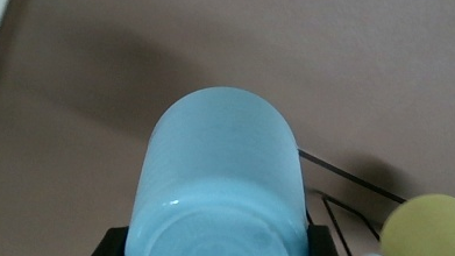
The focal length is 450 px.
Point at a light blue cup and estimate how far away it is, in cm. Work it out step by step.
Pixel: (217, 254)
Edges: (132, 217), (304, 217)
Apparent span = 304 - 132 = 172 px
True span ~ 5.1 cm
Distance = focal length * true span / apparent span = 450 * 5.1 / 172 = 13.3 cm
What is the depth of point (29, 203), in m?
0.398
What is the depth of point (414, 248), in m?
0.295
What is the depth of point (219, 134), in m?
0.158
